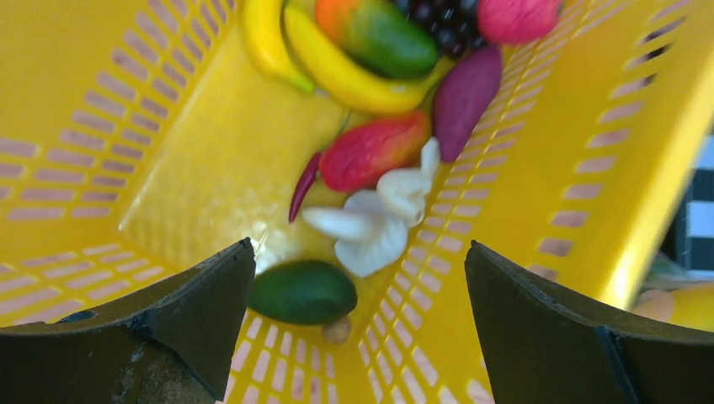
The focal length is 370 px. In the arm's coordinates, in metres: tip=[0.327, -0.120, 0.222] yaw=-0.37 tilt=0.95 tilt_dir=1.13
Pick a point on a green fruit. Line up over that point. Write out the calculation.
Green fruit: pixel (303, 292)
Spot straight below the gripper: (340, 236)
Offset right in the image ≈ -0.030 m
Offset up in the image ≈ -0.046 m
Image right, in the arm's axes = (cos(yaw), sin(yaw)) = (cos(-0.37), sin(-0.37)) = (0.932, -0.362)
Image up, in the arm's axes = (-sin(yaw), cos(yaw)) = (0.362, 0.932)
Move = offset right × image right + offset up × image up = -0.030 × (0.932, -0.362) + (-0.046) × (0.362, 0.932) = (-0.045, -0.032) m
New position = tip + move = (0.327, -0.120) + (-0.045, -0.032) = (0.282, -0.152) m
Distance to move = √((-0.045)² + (-0.032)²) = 0.055 m
Lined up before moving (within 0.02 m)? 0.055 ≥ 0.02, so no
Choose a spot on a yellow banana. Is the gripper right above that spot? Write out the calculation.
Yellow banana: pixel (373, 94)
Spot straight below the gripper: (340, 236)
Offset right in the image ≈ 0.028 m
Offset up in the image ≈ 0.131 m
Image right, in the arm's axes = (cos(yaw), sin(yaw)) = (cos(-0.37), sin(-0.37)) = (0.932, -0.362)
Image up, in the arm's axes = (-sin(yaw), cos(yaw)) = (0.362, 0.932)
Move = offset right × image right + offset up × image up = 0.028 × (0.932, -0.362) + 0.131 × (0.362, 0.932) = (0.074, 0.112) m
New position = tip + move = (0.327, -0.120) + (0.074, 0.112) = (0.401, -0.008) m
Distance to move = √(0.074² + 0.112²) = 0.134 m
Lined up (within 0.02 m)? 0.134 ≥ 0.02, so no
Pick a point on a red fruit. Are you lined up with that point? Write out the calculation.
Red fruit: pixel (516, 21)
Spot straight below the gripper: (340, 236)
Offset right in the image ≈ 0.141 m
Offset up in the image ≈ 0.181 m
Image right, in the arm's axes = (cos(yaw), sin(yaw)) = (cos(-0.37), sin(-0.37)) = (0.932, -0.362)
Image up, in the arm's axes = (-sin(yaw), cos(yaw)) = (0.362, 0.932)
Move = offset right × image right + offset up × image up = 0.141 × (0.932, -0.362) + 0.181 × (0.362, 0.932) = (0.197, 0.118) m
New position = tip + move = (0.327, -0.120) + (0.197, 0.118) = (0.524, -0.002) m
Distance to move = √(0.197² + 0.118²) = 0.230 m
Lined up (within 0.02 m)? 0.230 ≥ 0.02, so no
